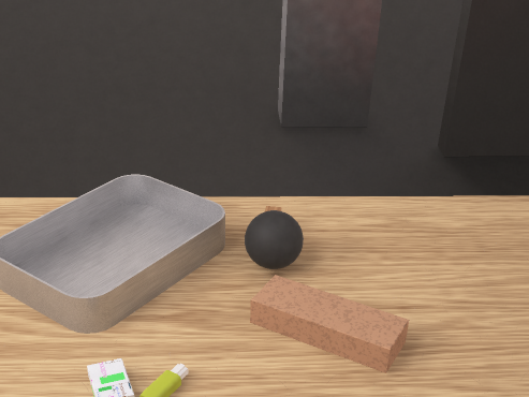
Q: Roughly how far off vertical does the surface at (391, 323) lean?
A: 90°
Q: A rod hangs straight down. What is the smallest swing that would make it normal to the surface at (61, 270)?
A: 0°
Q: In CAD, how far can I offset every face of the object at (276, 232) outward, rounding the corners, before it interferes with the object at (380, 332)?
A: 3.1 centimetres
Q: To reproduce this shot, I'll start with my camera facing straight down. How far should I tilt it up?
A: 61°
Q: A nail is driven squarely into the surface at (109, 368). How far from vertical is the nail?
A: 0°
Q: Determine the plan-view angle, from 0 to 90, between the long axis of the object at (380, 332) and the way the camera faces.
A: 62°
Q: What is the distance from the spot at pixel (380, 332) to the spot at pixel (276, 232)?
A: 16.9 centimetres
